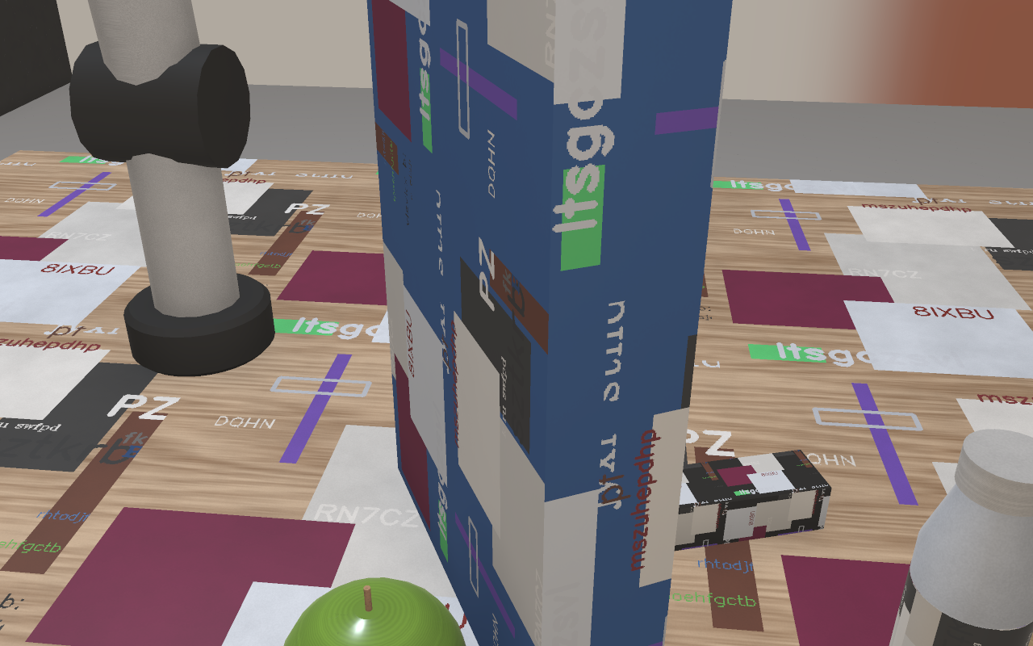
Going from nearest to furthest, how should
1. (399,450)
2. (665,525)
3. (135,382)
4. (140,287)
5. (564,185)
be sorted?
(564,185), (665,525), (399,450), (135,382), (140,287)

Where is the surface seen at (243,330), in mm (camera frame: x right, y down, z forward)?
(-176, 5, 612)

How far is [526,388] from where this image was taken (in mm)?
295

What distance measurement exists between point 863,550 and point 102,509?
0.39m

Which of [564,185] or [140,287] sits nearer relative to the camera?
[564,185]

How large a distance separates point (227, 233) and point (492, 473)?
33.6 centimetres

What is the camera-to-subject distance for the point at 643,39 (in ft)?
0.78

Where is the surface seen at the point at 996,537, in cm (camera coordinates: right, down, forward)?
(15.4, 6.9, 30.6)

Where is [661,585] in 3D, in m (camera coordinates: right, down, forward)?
(0.051, 0.092, 0.334)

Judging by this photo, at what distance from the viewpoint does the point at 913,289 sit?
0.73m

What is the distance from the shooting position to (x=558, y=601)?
1.046 ft

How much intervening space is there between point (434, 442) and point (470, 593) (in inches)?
2.65

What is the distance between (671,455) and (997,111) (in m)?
4.80

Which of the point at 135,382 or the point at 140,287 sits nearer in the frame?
the point at 135,382

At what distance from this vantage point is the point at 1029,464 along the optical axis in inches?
11.95

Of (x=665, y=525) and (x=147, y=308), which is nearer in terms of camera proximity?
(x=665, y=525)

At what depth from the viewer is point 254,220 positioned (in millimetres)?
851

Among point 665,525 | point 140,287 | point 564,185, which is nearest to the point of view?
point 564,185

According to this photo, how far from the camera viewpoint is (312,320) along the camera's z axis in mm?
682

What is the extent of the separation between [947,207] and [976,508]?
65.0 cm

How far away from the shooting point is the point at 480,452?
35.8 centimetres

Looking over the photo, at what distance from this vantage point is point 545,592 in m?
0.32

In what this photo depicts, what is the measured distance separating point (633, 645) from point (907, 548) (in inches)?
7.78
